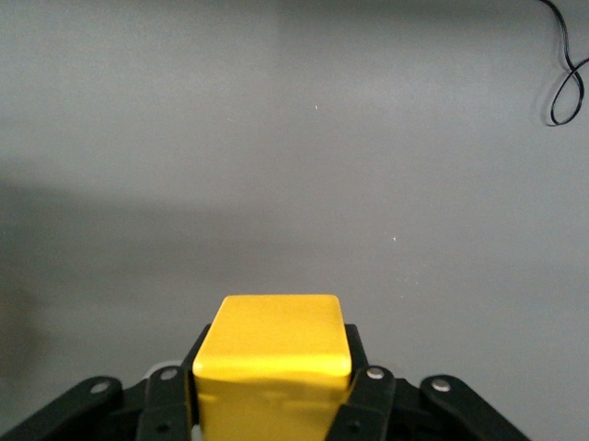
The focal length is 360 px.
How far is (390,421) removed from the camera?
0.091 m

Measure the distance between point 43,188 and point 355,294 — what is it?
0.536 metres

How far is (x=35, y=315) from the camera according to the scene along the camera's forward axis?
636mm

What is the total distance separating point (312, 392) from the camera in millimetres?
108

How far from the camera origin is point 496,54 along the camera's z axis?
1.580 ft

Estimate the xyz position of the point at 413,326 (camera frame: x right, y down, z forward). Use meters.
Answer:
(0.197, 0.177, 0.600)

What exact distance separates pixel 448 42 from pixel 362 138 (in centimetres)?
17.0

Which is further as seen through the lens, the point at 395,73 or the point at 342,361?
the point at 395,73

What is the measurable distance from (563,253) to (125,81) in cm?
71.6

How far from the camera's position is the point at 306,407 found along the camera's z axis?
0.360ft

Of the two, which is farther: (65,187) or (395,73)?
(65,187)

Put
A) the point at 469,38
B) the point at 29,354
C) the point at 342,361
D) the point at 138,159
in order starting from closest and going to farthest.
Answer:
the point at 342,361, the point at 469,38, the point at 138,159, the point at 29,354

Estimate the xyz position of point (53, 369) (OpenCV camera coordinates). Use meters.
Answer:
(-0.459, 0.280, 0.666)

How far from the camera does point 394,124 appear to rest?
51.4cm

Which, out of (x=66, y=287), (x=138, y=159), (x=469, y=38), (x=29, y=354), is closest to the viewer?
(x=469, y=38)

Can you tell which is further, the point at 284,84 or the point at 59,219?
the point at 59,219

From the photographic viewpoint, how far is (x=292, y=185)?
1.790 ft

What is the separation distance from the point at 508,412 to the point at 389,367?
0.775ft

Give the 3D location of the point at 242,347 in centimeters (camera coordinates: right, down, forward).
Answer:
(-1.7, 4.0, 11.3)

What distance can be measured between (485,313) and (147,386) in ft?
1.985

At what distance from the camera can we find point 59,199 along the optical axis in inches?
22.58

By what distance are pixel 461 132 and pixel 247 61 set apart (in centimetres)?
32.4

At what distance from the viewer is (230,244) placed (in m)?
0.578
